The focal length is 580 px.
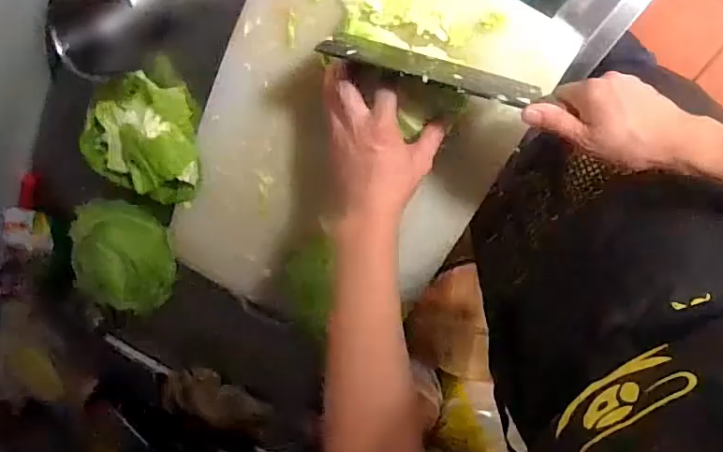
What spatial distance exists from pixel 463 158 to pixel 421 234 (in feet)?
0.358

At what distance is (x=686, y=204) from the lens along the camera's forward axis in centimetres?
40.9

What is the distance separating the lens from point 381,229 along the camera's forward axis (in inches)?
19.88

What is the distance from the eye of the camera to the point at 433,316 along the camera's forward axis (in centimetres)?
116.9

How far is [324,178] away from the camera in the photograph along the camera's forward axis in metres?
0.642

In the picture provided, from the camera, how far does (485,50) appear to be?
553 millimetres

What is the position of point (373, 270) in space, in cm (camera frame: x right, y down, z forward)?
(0.9, 3.9, 50.0)

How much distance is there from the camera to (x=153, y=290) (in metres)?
0.684

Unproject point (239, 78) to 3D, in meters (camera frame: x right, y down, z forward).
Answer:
(-0.137, -0.151, 0.603)

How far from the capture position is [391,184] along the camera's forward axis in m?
0.499

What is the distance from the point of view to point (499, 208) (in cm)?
68.8

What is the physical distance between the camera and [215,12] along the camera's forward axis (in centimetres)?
60.1

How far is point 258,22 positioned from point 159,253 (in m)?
0.295

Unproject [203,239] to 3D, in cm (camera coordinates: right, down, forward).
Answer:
(-19.9, 2.4, 70.3)
